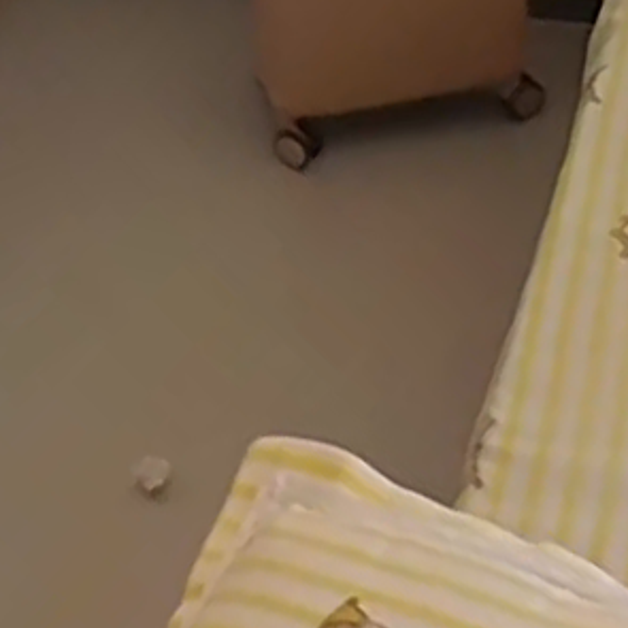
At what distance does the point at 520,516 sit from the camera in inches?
27.01

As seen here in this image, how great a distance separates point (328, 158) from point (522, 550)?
3.960 ft

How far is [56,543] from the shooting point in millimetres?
1407

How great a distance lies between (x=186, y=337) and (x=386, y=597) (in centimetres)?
100.9

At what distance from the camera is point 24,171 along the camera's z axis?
1699mm

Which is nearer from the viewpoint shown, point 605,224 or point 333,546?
point 333,546

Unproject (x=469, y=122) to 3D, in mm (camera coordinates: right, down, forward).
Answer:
(207, -256, 1696)

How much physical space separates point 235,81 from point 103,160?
0.213m

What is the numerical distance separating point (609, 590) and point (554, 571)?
0.025 meters

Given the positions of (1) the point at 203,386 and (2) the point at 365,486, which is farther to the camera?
(1) the point at 203,386

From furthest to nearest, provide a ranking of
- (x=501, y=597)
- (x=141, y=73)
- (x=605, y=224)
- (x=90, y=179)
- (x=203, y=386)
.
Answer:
(x=141, y=73)
(x=90, y=179)
(x=203, y=386)
(x=605, y=224)
(x=501, y=597)

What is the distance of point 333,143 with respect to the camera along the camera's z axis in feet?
5.518

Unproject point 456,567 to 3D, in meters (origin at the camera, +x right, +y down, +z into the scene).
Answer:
(0.055, 0.098, 0.495)

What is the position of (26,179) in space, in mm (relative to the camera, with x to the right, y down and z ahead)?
(-382, -178, 1683)

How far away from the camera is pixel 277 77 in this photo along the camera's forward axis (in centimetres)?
165.1

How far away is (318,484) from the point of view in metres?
0.595

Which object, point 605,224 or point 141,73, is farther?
point 141,73

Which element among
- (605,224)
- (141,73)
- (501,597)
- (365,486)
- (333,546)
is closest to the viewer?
(501,597)

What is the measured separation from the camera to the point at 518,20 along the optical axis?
5.754 feet

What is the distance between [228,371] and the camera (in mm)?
1459

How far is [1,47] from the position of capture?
1912 millimetres

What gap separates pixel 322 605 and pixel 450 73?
1264 millimetres

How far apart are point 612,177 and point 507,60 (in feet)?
3.018
